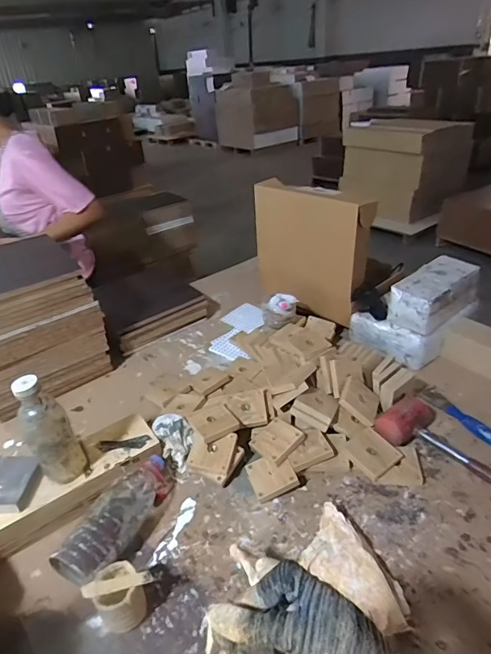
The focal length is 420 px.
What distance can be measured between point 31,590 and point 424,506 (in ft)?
2.18

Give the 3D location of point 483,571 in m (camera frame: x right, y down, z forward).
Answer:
(0.354, 0.364, 0.633)

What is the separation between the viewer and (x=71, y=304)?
974 millimetres

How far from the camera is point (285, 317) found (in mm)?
1148

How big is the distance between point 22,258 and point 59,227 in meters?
0.40

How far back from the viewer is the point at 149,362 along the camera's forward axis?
116.5 cm

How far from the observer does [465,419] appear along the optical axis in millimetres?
889

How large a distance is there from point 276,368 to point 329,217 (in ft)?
1.28

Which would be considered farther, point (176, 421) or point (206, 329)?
point (206, 329)

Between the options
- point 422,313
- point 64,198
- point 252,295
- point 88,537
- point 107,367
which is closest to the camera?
point 88,537

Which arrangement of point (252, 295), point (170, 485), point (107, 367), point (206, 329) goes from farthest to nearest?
point (252, 295) > point (206, 329) > point (107, 367) > point (170, 485)

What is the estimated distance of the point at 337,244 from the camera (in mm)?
1055

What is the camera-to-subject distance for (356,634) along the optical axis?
0.915 feet

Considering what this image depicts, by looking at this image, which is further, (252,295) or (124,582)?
(252,295)

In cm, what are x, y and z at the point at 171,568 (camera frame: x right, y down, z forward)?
(-12.0, 39.0, 68.9)

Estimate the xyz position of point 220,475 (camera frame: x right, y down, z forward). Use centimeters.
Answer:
(-4.7, 28.0, 79.9)

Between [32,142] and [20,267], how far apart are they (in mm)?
495

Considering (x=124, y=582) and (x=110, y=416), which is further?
(x=110, y=416)

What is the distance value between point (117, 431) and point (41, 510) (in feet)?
0.61

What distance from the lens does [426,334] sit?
3.356ft

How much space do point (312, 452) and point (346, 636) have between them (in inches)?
20.93

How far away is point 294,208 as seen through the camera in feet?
3.62

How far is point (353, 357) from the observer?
98.4 cm
